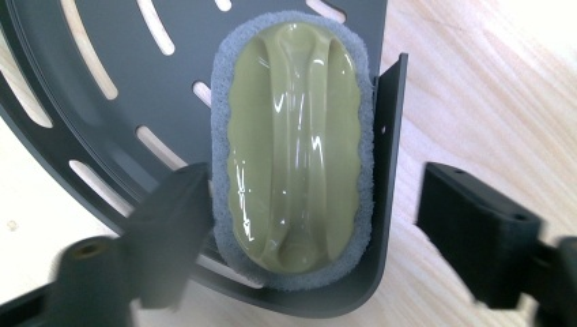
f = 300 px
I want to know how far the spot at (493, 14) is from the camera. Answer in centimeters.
The spot at (493, 14) sits about 17.3 cm away.

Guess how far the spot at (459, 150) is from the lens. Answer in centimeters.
The camera is 17.4 cm from the spot at (459, 150).

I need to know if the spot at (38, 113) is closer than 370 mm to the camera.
Yes

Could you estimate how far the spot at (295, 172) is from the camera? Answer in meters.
Looks like 0.115 m.

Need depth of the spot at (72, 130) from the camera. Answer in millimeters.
I'd say 162 mm.

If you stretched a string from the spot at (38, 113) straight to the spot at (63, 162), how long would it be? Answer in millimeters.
52 mm or so.

